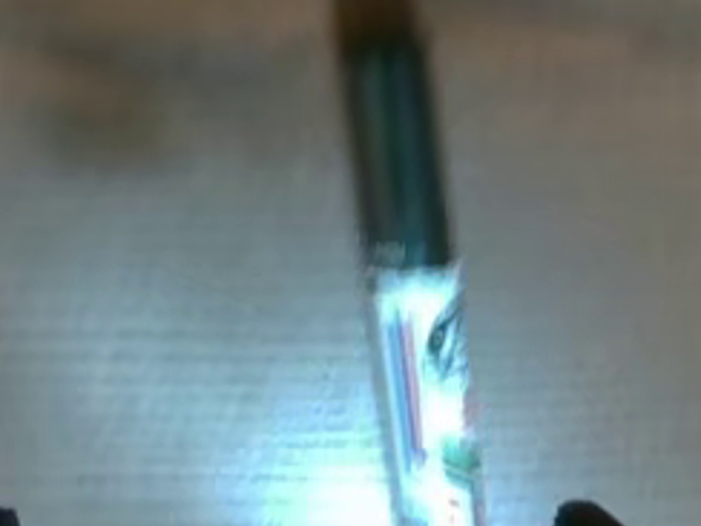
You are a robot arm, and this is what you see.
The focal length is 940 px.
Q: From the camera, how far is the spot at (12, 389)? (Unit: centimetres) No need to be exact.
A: Around 17 cm
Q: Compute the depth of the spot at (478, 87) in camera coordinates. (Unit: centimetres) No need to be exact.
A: Around 16 cm
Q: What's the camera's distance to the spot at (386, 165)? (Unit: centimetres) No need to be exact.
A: Around 15 cm
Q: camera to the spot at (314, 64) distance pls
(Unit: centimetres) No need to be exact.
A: Around 15 cm
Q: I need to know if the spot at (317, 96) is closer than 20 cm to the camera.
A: Yep
